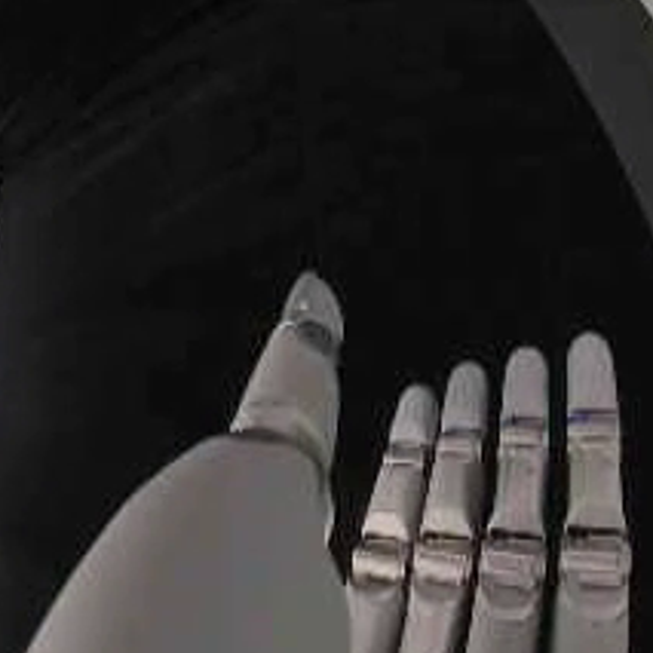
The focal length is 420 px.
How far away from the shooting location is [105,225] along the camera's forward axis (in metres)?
1.018

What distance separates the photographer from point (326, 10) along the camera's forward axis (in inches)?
38.47

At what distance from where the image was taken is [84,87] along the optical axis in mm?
1265

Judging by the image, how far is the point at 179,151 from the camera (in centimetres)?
99.8

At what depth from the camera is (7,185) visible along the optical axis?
1.364 metres

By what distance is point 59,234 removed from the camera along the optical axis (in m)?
1.096

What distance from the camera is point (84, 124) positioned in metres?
1.241

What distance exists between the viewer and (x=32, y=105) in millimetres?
1236

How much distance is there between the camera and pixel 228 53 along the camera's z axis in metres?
1.065

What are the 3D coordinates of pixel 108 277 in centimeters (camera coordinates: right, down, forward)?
(-50.9, -11.4, 92.2)
